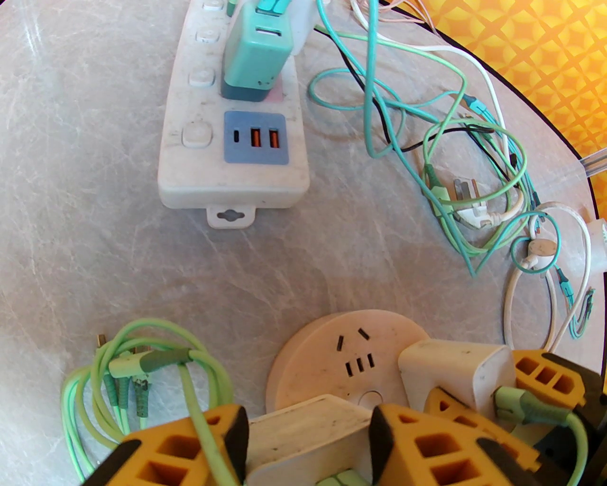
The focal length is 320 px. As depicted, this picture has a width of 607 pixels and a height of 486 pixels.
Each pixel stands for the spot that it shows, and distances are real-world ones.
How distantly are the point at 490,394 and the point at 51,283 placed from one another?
218 mm

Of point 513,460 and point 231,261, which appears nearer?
point 513,460

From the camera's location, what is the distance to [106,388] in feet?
0.403

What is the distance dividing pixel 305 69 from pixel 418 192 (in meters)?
0.131

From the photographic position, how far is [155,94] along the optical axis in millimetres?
173

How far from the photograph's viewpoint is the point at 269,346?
168mm

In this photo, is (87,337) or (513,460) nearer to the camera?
(513,460)

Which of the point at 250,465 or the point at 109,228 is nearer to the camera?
the point at 250,465

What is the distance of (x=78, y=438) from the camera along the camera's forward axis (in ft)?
0.387

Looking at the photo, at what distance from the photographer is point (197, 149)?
14.4 centimetres

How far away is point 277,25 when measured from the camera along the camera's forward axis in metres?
0.121

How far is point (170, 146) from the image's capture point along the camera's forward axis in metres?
0.139

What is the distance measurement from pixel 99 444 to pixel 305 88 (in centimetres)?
27.1

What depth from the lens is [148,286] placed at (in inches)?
6.00

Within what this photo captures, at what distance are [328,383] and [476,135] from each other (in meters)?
0.281

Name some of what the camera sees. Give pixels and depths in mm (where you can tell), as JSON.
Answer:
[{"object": "green cable coil", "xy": [142, 374]}, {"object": "white power strip", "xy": [233, 143], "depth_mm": 151}, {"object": "round beige socket", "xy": [331, 360], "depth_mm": 147}, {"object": "teal charger", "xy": [258, 57], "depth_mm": 123}]

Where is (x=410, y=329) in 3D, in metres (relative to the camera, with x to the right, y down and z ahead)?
(0.060, 0.041, 0.162)

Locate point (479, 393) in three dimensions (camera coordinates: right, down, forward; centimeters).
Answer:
(6.8, 5.2, 9.6)
